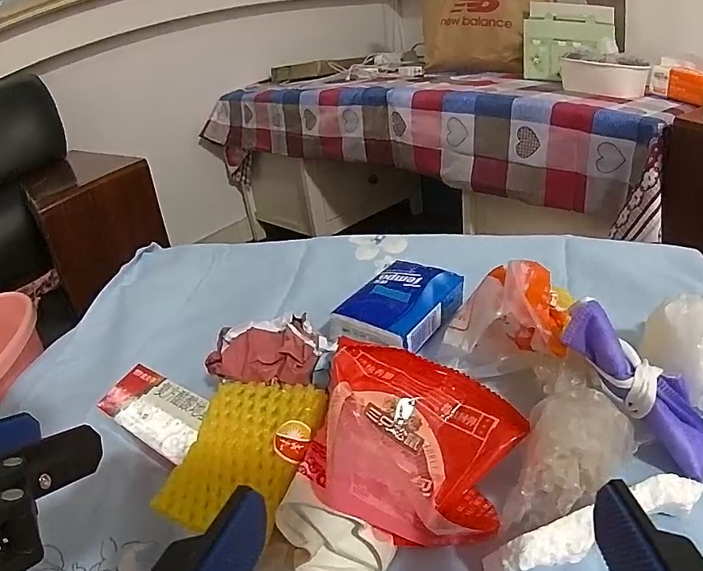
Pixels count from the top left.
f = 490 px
From this vantage point, how far off is the spot at pixel (441, 507) in inches? Answer: About 6.8 inches
Of the red snack bag located at (413, 445) and the white foam strip located at (548, 540), which has the smaller depth? Answer: The white foam strip
Check whether the distance from the camera to the spot at pixel (546, 473) is below 4 inches. Answer yes or no. Answer: No
Find the distance between the red snack bag located at (413, 445) and the spot at pixel (375, 399). Answer in inches. Answer: About 0.9 inches
Does the spot at pixel (229, 184) lie farther from the camera than the white cup located at (334, 540)? Answer yes or no. Answer: Yes
How far is the spot at pixel (375, 399) from where the picture was taken in inches? Answer: About 7.5 inches
